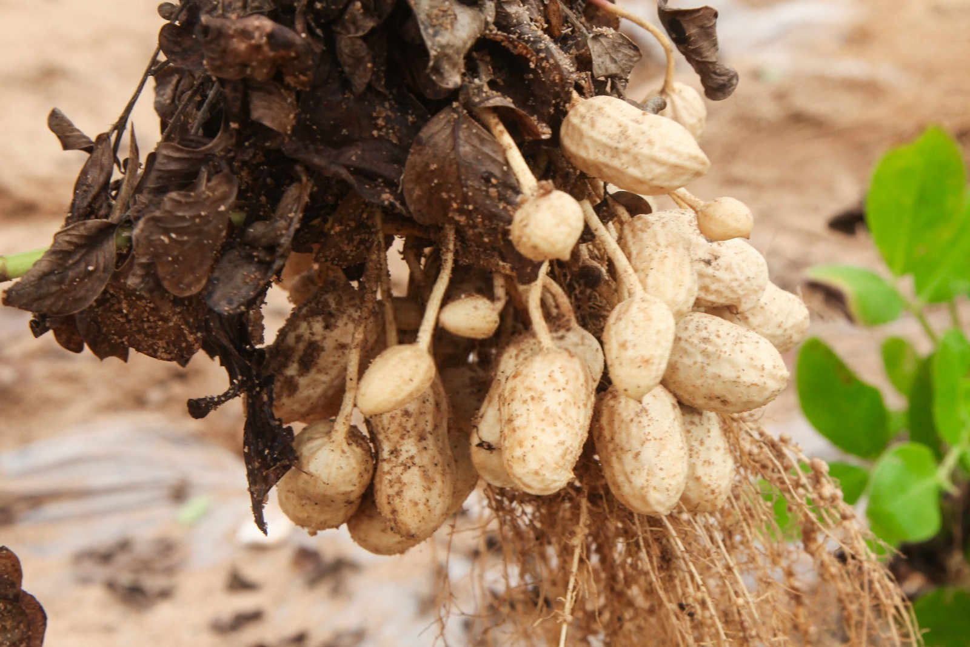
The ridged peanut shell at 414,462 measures 1.6 cm across.
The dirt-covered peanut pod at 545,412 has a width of 1.8 cm.
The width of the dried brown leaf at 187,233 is 1.5 cm.
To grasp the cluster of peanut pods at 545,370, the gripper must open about 10.9 cm.
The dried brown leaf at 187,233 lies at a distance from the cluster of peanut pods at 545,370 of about 7.3 cm.
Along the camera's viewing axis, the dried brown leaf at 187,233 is 24.3 cm out.
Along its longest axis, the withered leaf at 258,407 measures 4.7 cm.
